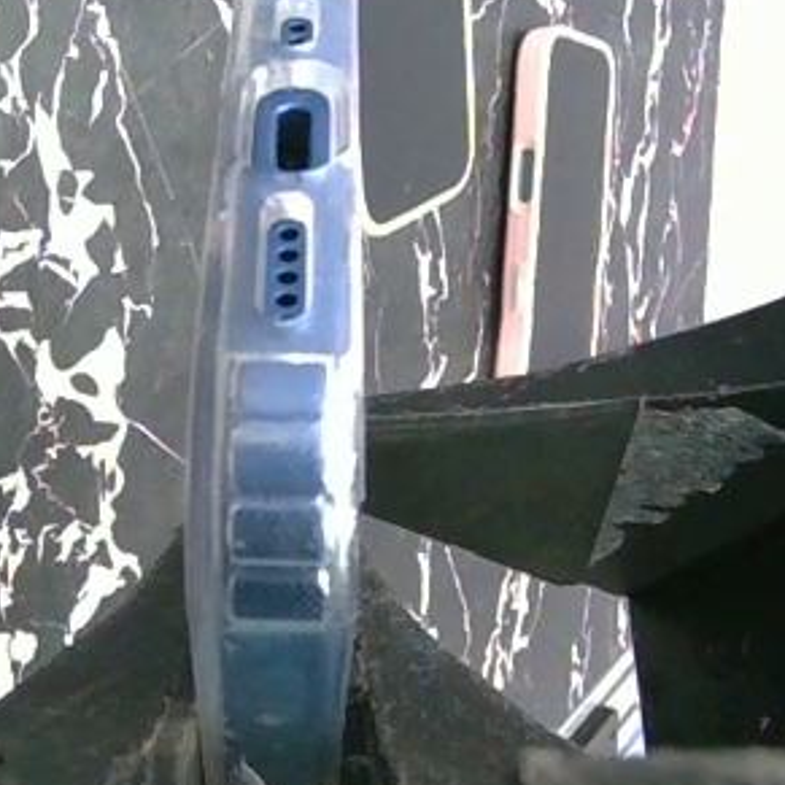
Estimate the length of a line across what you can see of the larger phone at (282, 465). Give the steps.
Real size: about 1.3 cm
Edges: (190, 461), (360, 469)
Size in the image = sqrt((360 - 190)^2 + (469 - 461)^2) = 170 px
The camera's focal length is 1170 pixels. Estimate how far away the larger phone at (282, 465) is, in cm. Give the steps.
Depth = focal length * real size / size in the image = 1170 * 1.3 / 170 = 8.9 cm
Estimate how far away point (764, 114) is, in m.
0.656
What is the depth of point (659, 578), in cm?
20.4
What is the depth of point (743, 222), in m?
0.675
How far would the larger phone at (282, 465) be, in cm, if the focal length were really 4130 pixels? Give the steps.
Depth = focal length * real size / size in the image = 4130 * 1.3 / 170 = 31.6 cm
